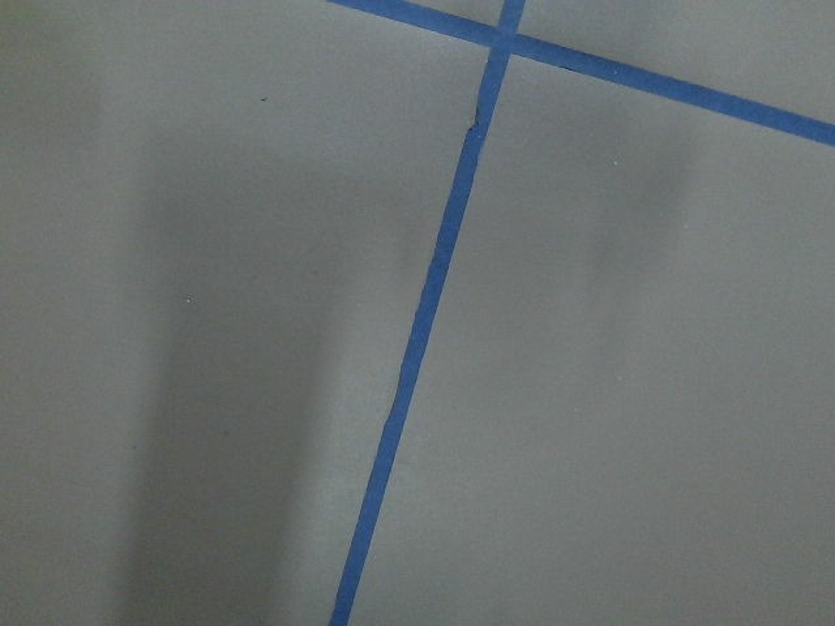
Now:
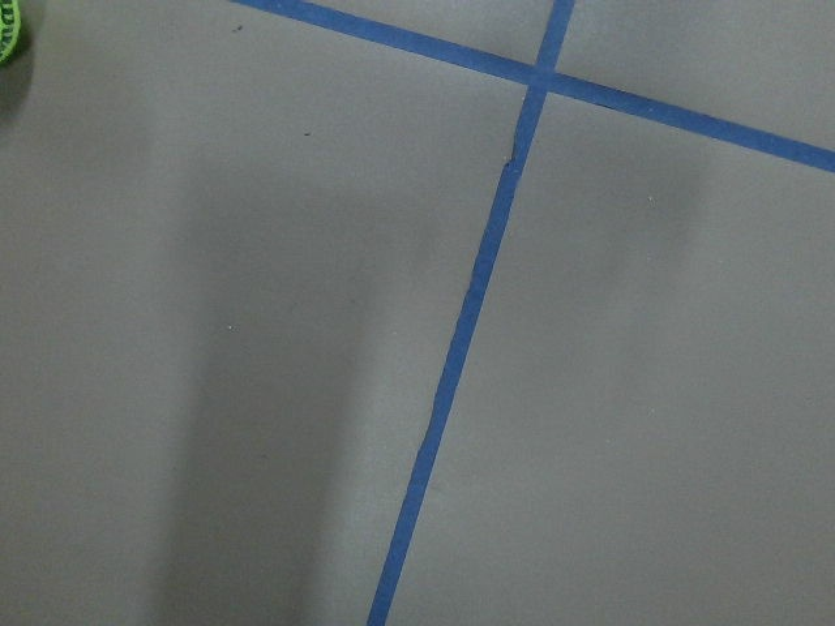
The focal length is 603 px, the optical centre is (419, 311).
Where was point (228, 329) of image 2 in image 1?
[187, 302]
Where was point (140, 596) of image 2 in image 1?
[103, 578]
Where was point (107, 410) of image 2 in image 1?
[63, 388]
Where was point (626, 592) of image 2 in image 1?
[595, 560]
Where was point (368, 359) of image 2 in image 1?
[332, 331]
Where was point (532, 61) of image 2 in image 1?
[494, 22]
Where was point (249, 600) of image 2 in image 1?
[216, 578]
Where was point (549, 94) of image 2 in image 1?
[512, 56]
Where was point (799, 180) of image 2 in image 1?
[763, 143]
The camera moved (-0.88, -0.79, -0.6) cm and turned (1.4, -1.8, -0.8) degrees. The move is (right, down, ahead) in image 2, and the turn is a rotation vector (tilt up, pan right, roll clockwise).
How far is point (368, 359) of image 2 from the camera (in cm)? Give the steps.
Same point in image 1: (332, 331)
Lens distortion: small
Corrected for the turn = (332, 331) rotated by (-1.4, 1.8, 0.8) degrees = (351, 345)
Parallax in x = 351 - 368 = -17 px
Pixels from centre = 351 - 419 = -68 px
Depth = (focal length · move right - pixels from centre · move ahead) / parallax = (603 · (-0.88) - (-68) · (-0.6)) / (-17) = (-530.64 - 40.8) / (-17) = -571.44 / (-17) = 33.6 cm
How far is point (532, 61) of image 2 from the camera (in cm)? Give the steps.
Same point in image 1: (494, 22)
Lens distortion: small
Corrected for the turn = (494, 22) rotated by (-1.4, 1.8, 0.8) degrees = (516, 40)
Parallax in y = 40 - 61 = -21 px
Pixels from centre = 40 - 311 = -271 px
Depth = (focal length · move down - pixels from centre · move ahead) / parallax = (603 · (-0.79) - (-271) · (-0.6)) / (-21) = (-476.37 - 162.6) / (-21) = -638.97 / (-21) = 30.4 cm
